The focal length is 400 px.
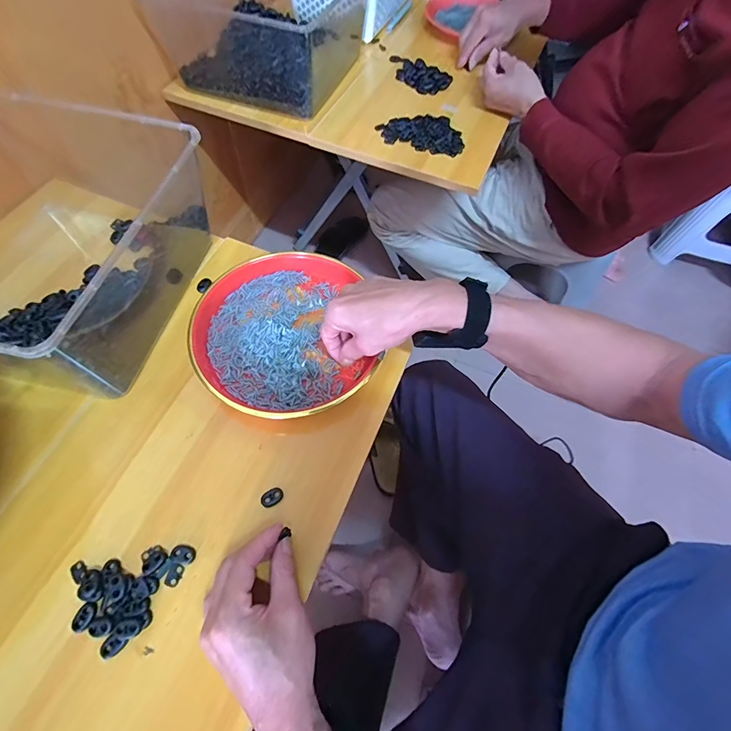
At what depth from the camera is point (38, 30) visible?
488 mm

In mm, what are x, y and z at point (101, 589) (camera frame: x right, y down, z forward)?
(-224, 190, 339)

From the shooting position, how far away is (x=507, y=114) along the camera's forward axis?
2.234 feet

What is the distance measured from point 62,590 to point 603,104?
35.20 inches

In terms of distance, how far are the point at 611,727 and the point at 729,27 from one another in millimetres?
679

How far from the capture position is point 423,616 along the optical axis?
2.067 ft

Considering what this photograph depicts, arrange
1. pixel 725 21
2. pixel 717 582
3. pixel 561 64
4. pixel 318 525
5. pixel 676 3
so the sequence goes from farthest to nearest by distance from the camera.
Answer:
pixel 561 64, pixel 676 3, pixel 725 21, pixel 318 525, pixel 717 582

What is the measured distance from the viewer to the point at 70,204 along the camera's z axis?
1.812 feet

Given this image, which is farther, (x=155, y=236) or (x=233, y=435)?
(x=155, y=236)

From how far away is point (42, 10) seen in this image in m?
0.484

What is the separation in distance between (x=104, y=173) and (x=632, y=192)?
77.7cm

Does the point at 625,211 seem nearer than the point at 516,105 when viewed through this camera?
Yes

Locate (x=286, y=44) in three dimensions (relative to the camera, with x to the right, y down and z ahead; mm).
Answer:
(-132, -540, 671)

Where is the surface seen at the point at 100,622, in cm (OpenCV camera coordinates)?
(-21.8, 21.2, 32.9)

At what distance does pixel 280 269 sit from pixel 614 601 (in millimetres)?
501

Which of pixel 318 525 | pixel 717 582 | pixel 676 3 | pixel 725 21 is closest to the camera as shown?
pixel 717 582

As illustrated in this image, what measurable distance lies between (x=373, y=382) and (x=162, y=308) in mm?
258

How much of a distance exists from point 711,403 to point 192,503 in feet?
1.434

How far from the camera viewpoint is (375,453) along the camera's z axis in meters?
0.875

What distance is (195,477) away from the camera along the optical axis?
399mm

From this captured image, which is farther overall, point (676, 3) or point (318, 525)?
point (676, 3)

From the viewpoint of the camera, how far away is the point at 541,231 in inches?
29.19

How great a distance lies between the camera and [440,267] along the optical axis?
0.904 metres
